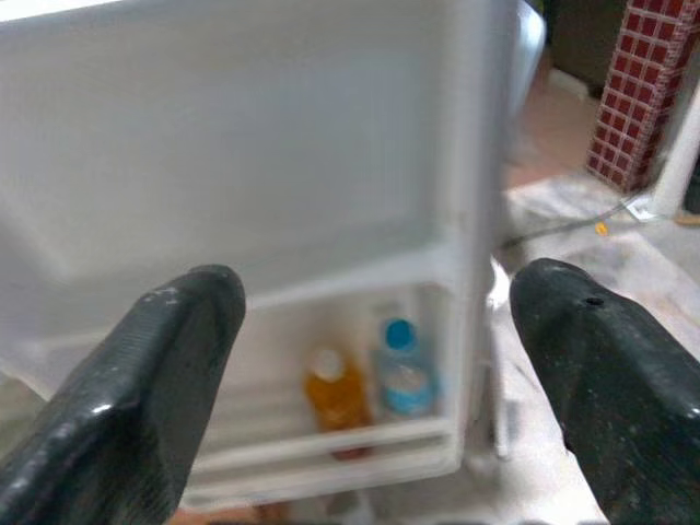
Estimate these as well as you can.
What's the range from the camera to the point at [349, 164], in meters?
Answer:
0.33 m
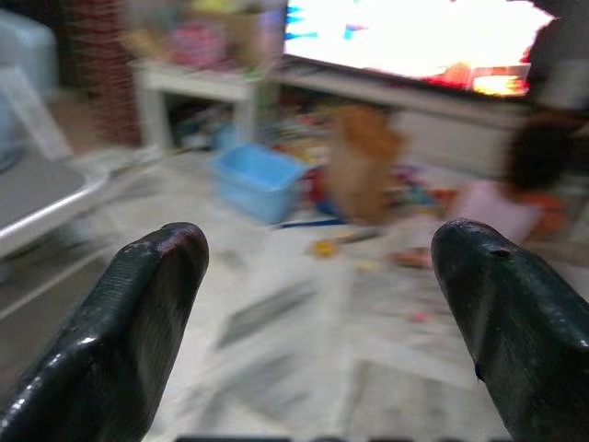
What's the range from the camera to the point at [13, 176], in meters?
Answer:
0.82 m
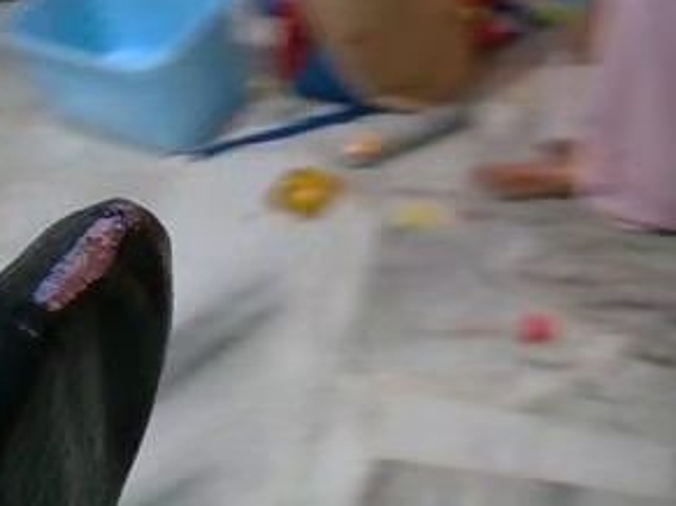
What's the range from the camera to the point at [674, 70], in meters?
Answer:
0.97 m
